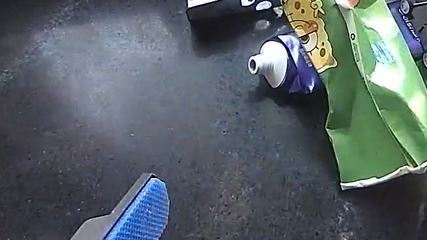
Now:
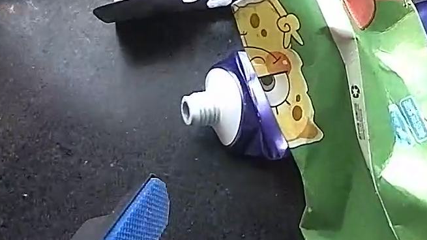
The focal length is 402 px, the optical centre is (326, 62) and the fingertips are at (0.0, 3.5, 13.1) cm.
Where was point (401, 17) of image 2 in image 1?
[374, 1]
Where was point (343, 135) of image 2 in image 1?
[348, 62]
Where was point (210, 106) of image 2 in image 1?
[267, 61]
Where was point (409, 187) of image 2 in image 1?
[385, 85]
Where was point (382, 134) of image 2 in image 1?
[368, 58]
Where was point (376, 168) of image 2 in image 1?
[367, 76]
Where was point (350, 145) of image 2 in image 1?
[352, 67]
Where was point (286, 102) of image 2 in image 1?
[316, 47]
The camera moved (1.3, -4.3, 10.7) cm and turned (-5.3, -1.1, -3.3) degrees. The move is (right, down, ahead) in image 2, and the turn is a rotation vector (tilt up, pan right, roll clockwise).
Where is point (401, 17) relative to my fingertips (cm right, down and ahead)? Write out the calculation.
Same point in image 1: (374, 1)
Lens distortion: small
Without the rotation = (374, 1) rotated by (5.3, 1.1, 3.3) degrees = (387, -35)
Shift in y = -35 - 17 = -52 px
Pixels from centre = -35 - 62 = -97 px
Depth = (focal length * move down - pixels from centre * move ahead) / shift = (402 * (-4.3) - (-97) * 10.7) / (-52) = (-1728.6 - (-1037.9)) / (-52) = -690.7 / (-52) = 13.3 cm
Right of the camera = (x - centre x) * depth / focal length = (401 - 326) * 13.3 / 402 = 2.5 cm
Down from the camera = (y - centre y) * depth / focal length = (17 - 62) * 13.3 / 402 = -1.5 cm
Offset = (right, down, depth) - fingertips = (2.5, -1.5, 13.3) - (0.0, 3.5, 13.1) = (2.5, -5.0, 0.2) cm
Would closing now pinch that exact spot? no
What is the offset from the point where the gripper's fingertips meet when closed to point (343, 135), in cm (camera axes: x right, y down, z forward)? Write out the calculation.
Same point in image 1: (348, 62)
Lens distortion: small
Without the rotation = (348, 62) rotated by (5.3, 1.1, 3.3) degrees = (357, 26)
Shift in y = 26 - 135 = -109 px
Pixels from centre = 26 - 62 = -36 px
Depth = (focal length * move down - pixels from centre * move ahead) / shift = (402 * (-4.3) - (-36) * 10.7) / (-109) = (-1728.6 - (-385.2)) / (-109) = -1343.4 / (-109) = 12.3 cm
Right of the camera = (x - centre x) * depth / focal length = (343 - 326) * 12.3 / 402 = 0.5 cm
Down from the camera = (y - centre y) * depth / focal length = (135 - 62) * 12.3 / 402 = 2.2 cm
Offset = (right, down, depth) - fingertips = (0.5, 2.2, 12.3) - (0.0, 3.5, 13.1) = (0.5, -1.3, -0.8) cm
Would closing now pinch that exact spot? maybe
